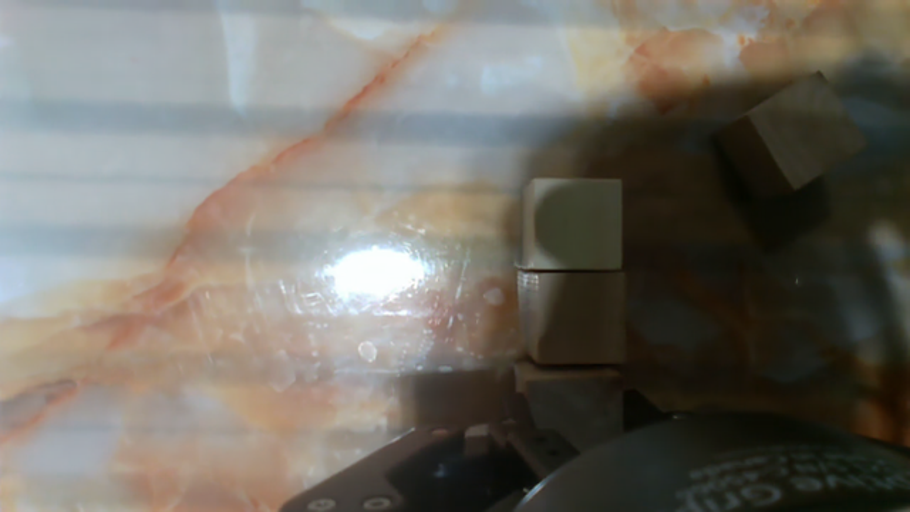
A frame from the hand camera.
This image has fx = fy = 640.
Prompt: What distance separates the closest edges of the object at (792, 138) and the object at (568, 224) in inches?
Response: 1.8 in

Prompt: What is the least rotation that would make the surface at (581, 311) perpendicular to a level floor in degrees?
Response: 87°

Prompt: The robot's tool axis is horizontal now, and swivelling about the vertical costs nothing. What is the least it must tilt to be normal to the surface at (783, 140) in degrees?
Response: 88°

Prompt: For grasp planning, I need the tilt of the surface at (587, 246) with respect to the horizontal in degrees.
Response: 2°

